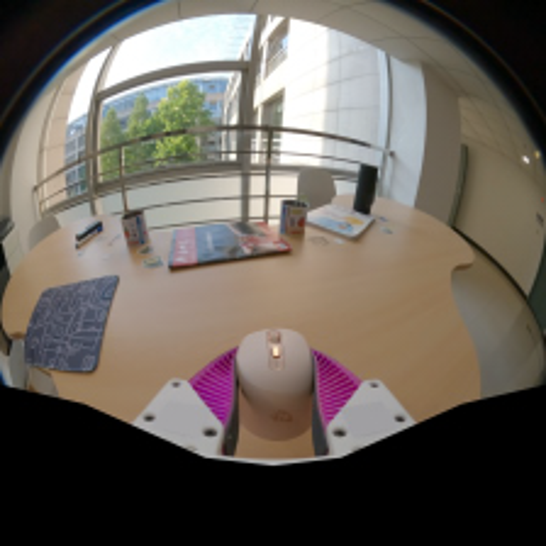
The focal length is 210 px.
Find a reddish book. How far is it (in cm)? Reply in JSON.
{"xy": [208, 242], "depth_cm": 50.9}
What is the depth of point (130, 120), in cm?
115.0
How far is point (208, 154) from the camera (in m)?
1.584
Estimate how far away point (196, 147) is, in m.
1.505
